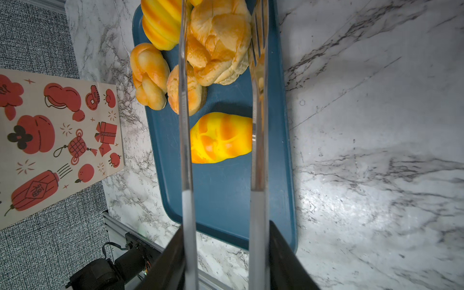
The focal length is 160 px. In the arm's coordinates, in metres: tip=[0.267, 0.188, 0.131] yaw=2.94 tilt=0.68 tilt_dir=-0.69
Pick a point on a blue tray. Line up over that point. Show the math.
Blue tray: pixel (221, 180)
Where the gripper would land: (227, 233)
Error right in the image ≈ -0.094 m
Error up in the image ≈ -0.030 m (as if seen from straight overhead; perspective puts the point's pixel above the landing spot)
Image right, in the arm's axes = (cos(yaw), sin(yaw)) = (cos(2.94), sin(2.94)) = (-0.980, 0.200)
Image up, in the arm's axes = (-sin(yaw), cos(yaw)) = (-0.200, -0.980)
Move = error right · image right + error up · image up = -0.094 · (-0.980, 0.200) + (-0.030) · (-0.200, -0.980) = (0.098, 0.011) m
Goal = tip + move = (0.267, 0.188) + (0.098, 0.011) = (0.365, 0.199) m
Distance to move = √(0.098² + 0.011²) = 0.099 m
Lined up before moving (within 0.02 m)? 0.099 ≥ 0.02, so no
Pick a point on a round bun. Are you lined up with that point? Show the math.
Round bun: pixel (220, 29)
Where the gripper would land: (227, 233)
Error right in the image ≈ -0.048 m
Error up in the image ≈ 0.133 m
Image right, in the arm's axes = (cos(yaw), sin(yaw)) = (cos(2.94), sin(2.94)) = (-0.980, 0.200)
Image up, in the arm's axes = (-sin(yaw), cos(yaw)) = (-0.200, -0.980)
Move = error right · image right + error up · image up = -0.048 · (-0.980, 0.200) + 0.133 · (-0.200, -0.980) = (0.020, -0.140) m
Goal = tip + move = (0.267, 0.188) + (0.020, -0.140) = (0.287, 0.048) m
Distance to move = √(0.020² + (-0.140)²) = 0.141 m
Lined up (within 0.02 m)? 0.141 ≥ 0.02, so no
